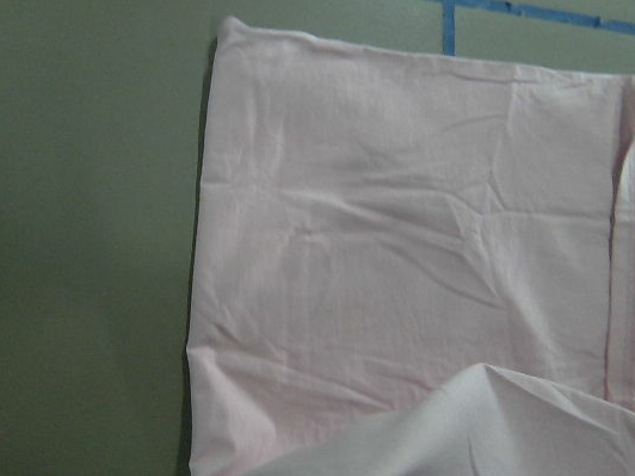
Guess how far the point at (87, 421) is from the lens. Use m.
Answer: About 0.327m from the camera.
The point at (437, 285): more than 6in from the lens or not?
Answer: Yep.
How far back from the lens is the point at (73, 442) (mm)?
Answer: 324mm or so.
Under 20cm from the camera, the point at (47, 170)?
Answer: Nope.
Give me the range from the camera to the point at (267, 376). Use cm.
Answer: It's about 34.9cm away.
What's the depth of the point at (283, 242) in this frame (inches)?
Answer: I'd say 14.3in.
